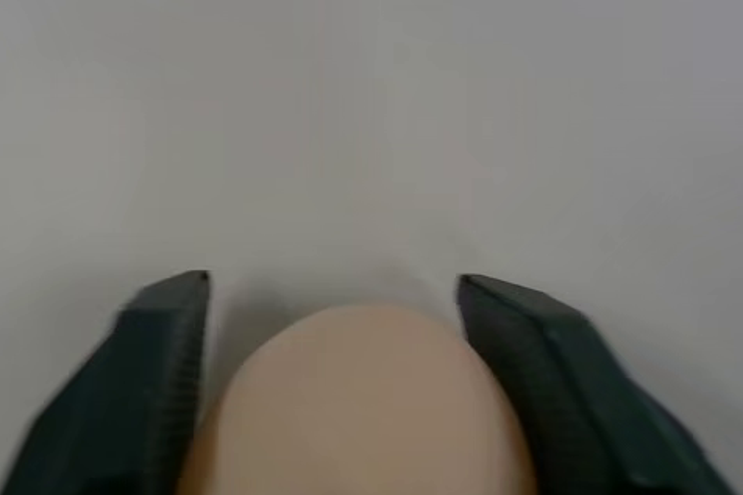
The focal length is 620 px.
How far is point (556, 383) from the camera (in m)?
0.066
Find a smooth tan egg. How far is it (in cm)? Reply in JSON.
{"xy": [358, 487], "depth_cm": 6.2}
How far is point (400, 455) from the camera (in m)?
0.064
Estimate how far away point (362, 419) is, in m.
0.067
